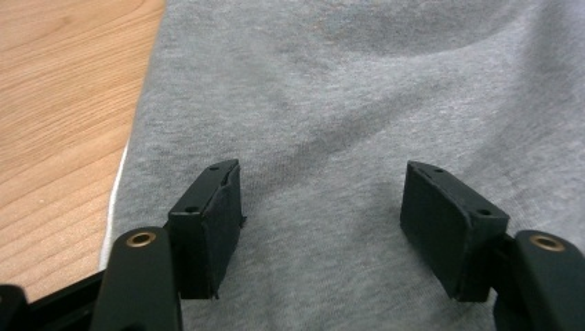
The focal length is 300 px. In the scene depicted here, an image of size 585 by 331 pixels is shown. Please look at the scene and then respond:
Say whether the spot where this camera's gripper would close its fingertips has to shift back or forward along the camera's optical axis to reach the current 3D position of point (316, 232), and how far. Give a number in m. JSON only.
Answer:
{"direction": "back", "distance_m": 0.023}

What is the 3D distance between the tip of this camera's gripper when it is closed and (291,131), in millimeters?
23

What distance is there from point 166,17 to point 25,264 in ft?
0.401

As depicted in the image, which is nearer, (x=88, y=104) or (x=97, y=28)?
(x=88, y=104)

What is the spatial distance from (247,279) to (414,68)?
12.0 centimetres

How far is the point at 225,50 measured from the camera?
0.144m

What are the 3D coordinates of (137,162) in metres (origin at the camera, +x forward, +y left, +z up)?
(0.112, 0.058, 0.001)

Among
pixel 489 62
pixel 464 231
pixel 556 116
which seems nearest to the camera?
pixel 464 231

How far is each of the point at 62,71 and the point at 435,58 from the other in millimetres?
182

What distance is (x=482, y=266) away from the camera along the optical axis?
0.066 m

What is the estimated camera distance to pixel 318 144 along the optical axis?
0.112 meters

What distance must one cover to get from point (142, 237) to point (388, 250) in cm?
6.5

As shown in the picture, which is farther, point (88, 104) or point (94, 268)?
point (88, 104)

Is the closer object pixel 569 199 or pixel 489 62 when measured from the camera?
pixel 569 199

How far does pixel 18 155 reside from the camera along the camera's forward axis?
0.395 feet

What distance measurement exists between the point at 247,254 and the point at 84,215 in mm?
66

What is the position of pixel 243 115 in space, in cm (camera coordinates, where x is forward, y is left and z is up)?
(12.1, 2.0, 2.1)

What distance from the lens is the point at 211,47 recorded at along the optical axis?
14.4 cm

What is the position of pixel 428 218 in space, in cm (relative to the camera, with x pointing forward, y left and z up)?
(7.9, -3.6, -1.4)

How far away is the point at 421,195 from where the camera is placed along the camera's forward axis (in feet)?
0.267

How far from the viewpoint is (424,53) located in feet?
0.487

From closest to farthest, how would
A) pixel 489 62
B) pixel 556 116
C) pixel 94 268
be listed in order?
pixel 94 268, pixel 556 116, pixel 489 62

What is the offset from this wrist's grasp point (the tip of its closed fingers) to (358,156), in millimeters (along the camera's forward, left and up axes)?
(4, -16, 11)

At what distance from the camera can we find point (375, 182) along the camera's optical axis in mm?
98

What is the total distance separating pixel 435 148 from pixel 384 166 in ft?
0.073

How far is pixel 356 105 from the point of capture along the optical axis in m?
0.127

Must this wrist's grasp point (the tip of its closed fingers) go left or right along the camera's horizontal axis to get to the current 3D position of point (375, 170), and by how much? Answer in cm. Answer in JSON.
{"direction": "right", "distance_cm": 1.8}
